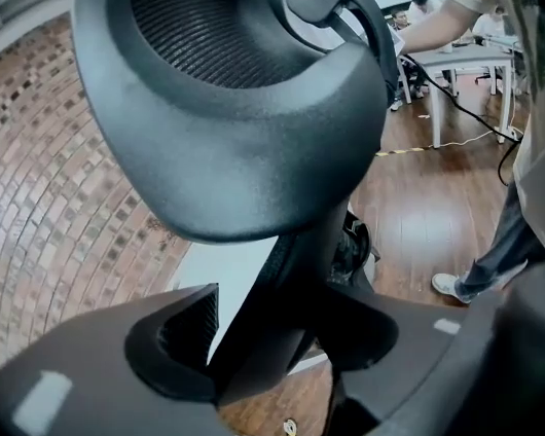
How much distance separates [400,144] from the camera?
1.190 m

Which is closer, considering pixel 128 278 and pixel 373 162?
pixel 128 278

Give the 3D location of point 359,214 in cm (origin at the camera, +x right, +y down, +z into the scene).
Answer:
(67.2, -2.3, 112.0)

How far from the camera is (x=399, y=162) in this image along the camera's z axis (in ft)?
3.642

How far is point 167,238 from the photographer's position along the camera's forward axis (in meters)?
0.619

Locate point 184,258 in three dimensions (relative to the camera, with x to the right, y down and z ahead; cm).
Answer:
(-41.7, 19.9, 66.9)

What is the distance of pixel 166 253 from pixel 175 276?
0.114 m

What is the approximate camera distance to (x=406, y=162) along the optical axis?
1.064m

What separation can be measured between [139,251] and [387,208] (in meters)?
1.502

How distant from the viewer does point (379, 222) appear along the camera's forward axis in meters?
0.988

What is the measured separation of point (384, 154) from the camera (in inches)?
49.48

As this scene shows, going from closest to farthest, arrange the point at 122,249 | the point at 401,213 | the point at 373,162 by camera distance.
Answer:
the point at 122,249, the point at 401,213, the point at 373,162

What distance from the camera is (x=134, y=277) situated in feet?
1.650

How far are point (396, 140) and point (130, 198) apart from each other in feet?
6.981

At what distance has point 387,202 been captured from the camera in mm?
1028

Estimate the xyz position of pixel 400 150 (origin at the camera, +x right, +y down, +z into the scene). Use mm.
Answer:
(1220, -617, 1161)

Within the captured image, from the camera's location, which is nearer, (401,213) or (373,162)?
(401,213)

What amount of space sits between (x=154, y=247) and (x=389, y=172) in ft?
5.596

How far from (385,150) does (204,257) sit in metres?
1.758

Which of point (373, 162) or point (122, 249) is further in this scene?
point (373, 162)

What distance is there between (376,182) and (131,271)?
1.709 m

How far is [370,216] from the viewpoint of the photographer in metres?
1.058

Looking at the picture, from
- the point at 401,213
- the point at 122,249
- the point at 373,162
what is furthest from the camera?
the point at 373,162
